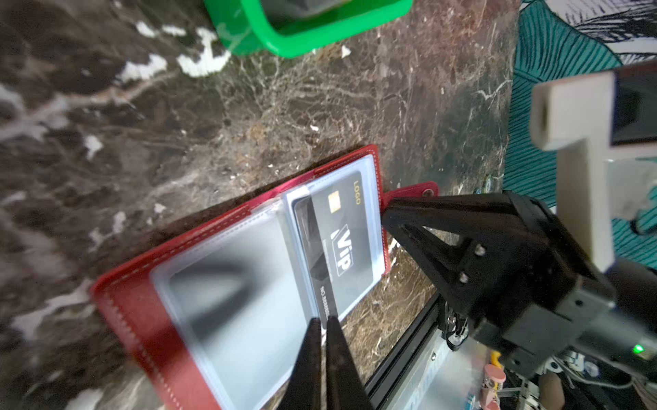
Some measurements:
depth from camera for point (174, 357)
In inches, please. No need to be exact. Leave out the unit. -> 4
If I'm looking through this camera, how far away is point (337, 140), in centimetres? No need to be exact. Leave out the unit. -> 15
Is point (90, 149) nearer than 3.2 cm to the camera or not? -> no
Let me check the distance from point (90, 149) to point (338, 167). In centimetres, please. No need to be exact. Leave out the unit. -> 11
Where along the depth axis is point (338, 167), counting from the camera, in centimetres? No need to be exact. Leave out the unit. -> 14
